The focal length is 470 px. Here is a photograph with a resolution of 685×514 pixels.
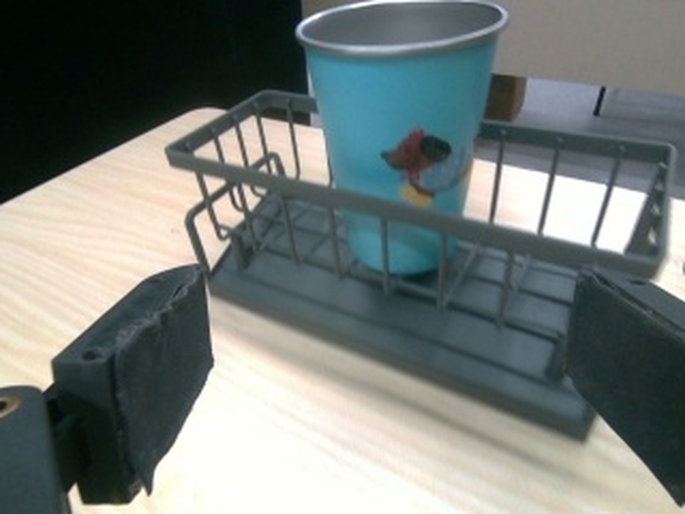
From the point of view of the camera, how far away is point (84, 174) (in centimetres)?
46.3

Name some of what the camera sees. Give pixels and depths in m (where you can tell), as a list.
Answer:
- basket [448,266]
- cup [405,129]: 0.181 m

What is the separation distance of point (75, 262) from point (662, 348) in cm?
37.7

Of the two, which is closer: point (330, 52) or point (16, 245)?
point (330, 52)

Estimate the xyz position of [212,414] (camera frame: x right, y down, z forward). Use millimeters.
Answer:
(-66, 81, 239)

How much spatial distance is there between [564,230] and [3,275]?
414mm

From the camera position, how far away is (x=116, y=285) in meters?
0.33

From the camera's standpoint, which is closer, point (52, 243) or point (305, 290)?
point (305, 290)

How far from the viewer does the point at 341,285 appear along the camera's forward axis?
10.77 inches

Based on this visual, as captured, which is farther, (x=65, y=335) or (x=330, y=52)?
(x=65, y=335)

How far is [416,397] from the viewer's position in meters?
0.24

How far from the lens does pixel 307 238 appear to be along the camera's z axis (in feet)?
0.99

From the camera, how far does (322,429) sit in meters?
0.23

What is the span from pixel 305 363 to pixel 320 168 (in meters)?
0.22

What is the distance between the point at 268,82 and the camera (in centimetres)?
144.2

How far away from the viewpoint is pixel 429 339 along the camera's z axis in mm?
242

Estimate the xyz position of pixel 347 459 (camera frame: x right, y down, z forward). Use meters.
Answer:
(0.002, 0.094, 0.215)

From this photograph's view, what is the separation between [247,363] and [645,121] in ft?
7.16
